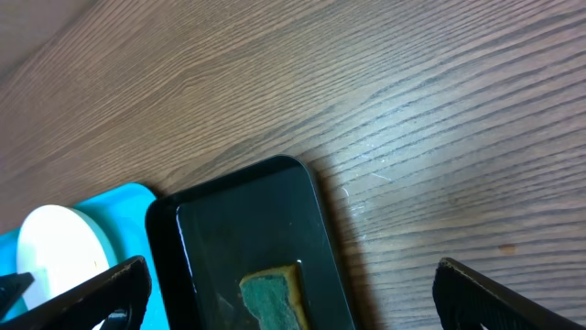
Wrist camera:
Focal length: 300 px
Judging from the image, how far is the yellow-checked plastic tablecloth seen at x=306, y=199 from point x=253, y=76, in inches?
There isn't a yellow-checked plastic tablecloth in this view.

Distance between point x=139, y=285 and point x=148, y=129 please
I need it in inches.
~12.0 inches

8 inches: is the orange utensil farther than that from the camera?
I can't find the orange utensil in this picture.

Where in the image do you see a sponge, and how far from the camera (in inches)?
x=273, y=298, 10.1 inches

How far away from the viewer does point x=514, y=288 sit, in inches?
~8.4 inches

